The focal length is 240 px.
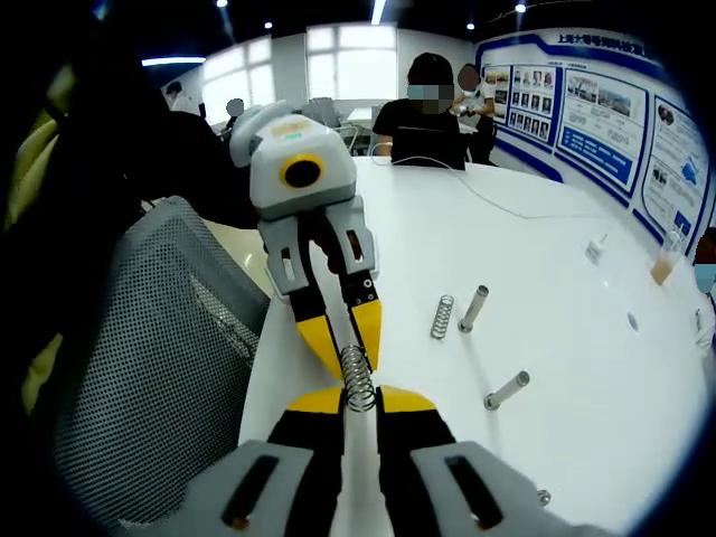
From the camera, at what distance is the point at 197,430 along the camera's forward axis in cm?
14.1

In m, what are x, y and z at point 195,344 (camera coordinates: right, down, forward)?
(-0.157, 0.064, 0.176)

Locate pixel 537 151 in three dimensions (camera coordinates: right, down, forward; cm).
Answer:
(223.3, -159.3, 205.6)

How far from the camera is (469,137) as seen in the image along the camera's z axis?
53.8cm

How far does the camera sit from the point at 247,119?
11.9 centimetres

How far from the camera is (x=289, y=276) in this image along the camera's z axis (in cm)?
16.3

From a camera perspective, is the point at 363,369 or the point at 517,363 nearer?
the point at 363,369

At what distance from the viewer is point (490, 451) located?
5.37 inches

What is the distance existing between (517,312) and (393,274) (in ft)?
0.550

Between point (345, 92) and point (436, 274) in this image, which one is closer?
point (436, 274)

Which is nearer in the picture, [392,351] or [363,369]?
[363,369]

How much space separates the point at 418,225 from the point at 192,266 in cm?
33.5

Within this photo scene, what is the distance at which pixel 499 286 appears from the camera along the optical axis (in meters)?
0.275

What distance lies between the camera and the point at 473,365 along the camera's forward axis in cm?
20.1

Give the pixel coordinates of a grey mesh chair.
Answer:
[147,337]

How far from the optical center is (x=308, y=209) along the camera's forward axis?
0.172 metres

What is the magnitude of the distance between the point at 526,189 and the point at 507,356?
1.989 feet

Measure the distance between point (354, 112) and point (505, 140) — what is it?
7.680 feet
